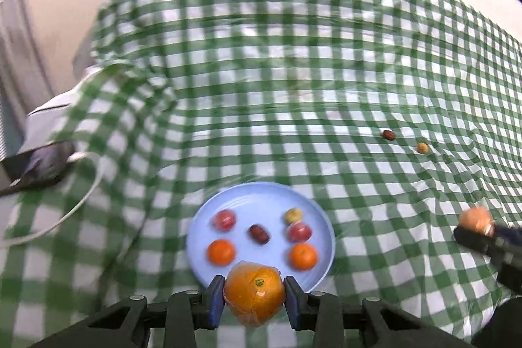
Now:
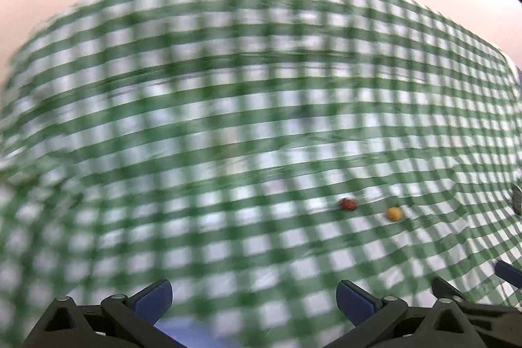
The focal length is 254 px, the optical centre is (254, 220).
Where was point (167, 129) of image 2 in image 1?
[253, 61]
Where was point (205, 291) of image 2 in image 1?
[284, 171]
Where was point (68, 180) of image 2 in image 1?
[168, 87]
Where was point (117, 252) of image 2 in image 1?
[208, 144]
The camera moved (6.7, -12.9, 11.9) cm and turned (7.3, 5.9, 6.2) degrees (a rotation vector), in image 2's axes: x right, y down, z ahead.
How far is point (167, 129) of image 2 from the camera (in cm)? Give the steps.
Same point in image 1: (253, 61)
Lens distortion: too large to triangulate
Depth ≈ 41.6 cm
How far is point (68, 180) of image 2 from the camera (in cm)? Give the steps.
Same point in image 1: (168, 87)
Lens distortion: too large to triangulate
Depth ≈ 37.0 cm
